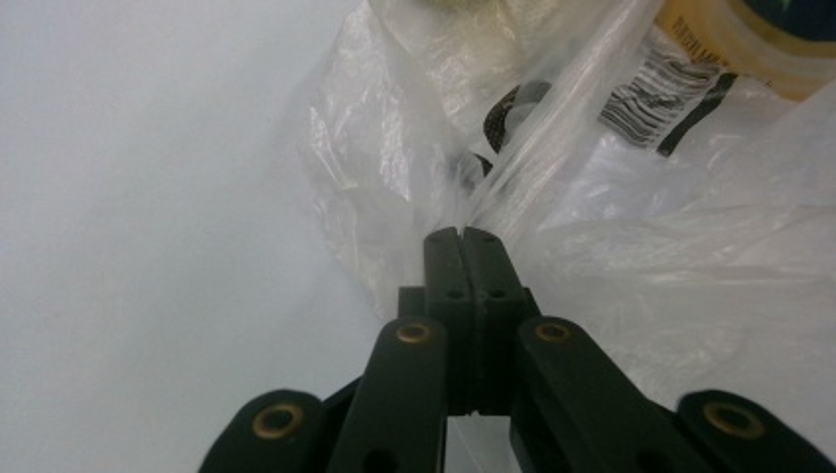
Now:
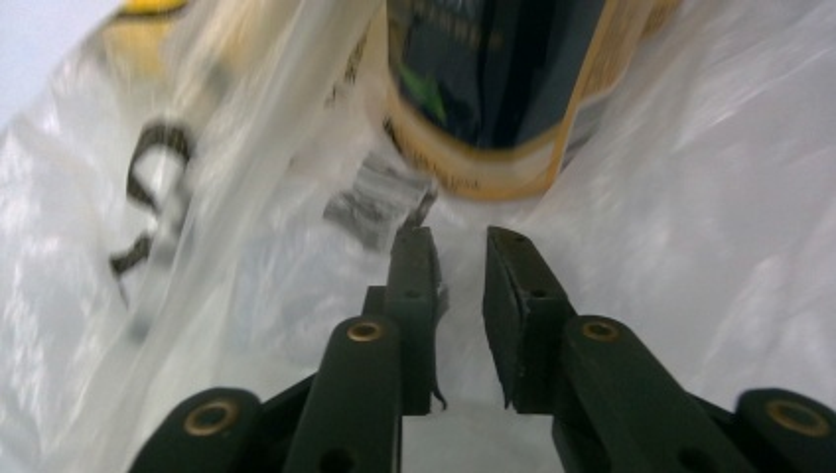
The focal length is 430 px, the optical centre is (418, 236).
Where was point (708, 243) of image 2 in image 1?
out of view
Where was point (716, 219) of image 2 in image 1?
out of view
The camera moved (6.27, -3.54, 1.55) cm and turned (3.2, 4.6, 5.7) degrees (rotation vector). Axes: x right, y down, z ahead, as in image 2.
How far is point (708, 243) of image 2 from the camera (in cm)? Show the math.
In image 1: out of view, so can't triangulate
Depth ≈ 10.4 cm
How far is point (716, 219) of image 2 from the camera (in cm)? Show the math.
In image 1: out of view, so can't triangulate
Depth ≈ 10.6 cm
